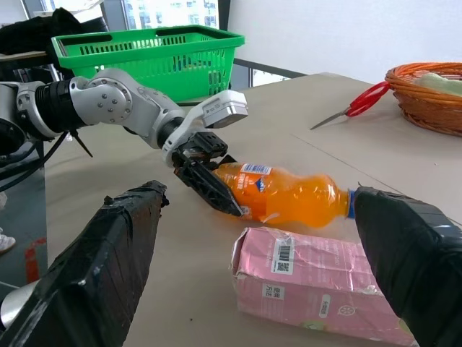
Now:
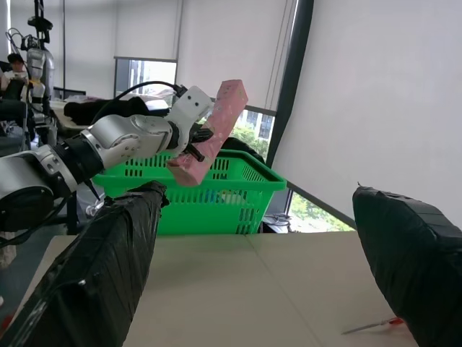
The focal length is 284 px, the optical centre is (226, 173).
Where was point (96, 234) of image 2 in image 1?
on the gripper
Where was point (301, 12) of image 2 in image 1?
out of view
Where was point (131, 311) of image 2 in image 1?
on the gripper
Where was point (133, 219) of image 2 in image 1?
on the gripper
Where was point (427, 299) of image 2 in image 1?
on the gripper
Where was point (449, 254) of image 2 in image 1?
on the gripper
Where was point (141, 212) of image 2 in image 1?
on the gripper
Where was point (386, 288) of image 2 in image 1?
on the gripper
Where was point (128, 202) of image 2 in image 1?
on the gripper
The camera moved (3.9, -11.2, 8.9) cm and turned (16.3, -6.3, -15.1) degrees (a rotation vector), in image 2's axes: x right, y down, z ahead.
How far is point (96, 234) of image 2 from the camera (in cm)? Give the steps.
Same point in image 1: it moves with the camera, so can't triangulate
Depth ≈ 6.5 cm
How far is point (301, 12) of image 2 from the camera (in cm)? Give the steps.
Same point in image 1: out of view, so can't triangulate
Depth ≈ 117.2 cm
